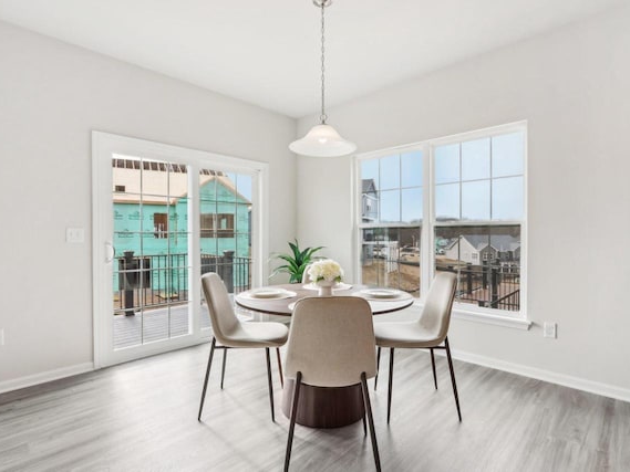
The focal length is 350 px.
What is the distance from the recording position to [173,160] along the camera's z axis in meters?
3.51

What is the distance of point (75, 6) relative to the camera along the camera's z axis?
2412 millimetres

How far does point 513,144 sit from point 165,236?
332cm

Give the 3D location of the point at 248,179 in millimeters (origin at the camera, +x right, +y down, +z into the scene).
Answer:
(-805, -686, 4233)

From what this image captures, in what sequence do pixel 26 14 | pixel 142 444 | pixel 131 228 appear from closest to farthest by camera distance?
pixel 142 444 → pixel 26 14 → pixel 131 228

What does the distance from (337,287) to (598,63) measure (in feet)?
8.16

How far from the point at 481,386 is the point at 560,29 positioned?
2766 millimetres

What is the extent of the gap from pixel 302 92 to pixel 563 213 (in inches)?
108

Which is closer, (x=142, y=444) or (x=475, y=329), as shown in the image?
(x=142, y=444)

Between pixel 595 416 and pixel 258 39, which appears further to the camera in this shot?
pixel 258 39

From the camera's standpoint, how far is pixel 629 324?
233cm

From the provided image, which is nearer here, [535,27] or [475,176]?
[535,27]

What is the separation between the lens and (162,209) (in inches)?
136

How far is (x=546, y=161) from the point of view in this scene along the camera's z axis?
266 cm

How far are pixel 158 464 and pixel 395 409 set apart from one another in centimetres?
140

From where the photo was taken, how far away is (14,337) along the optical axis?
2.64m

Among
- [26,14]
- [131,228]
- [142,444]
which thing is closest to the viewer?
[142,444]

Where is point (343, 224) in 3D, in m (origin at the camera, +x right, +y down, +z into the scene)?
(0.35, -0.13, 4.15)

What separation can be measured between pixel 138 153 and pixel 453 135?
2930 mm

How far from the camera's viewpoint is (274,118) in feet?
14.5

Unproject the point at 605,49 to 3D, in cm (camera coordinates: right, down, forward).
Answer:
(205, -132, 240)

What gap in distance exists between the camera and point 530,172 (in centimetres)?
275

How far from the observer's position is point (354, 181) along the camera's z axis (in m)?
4.07
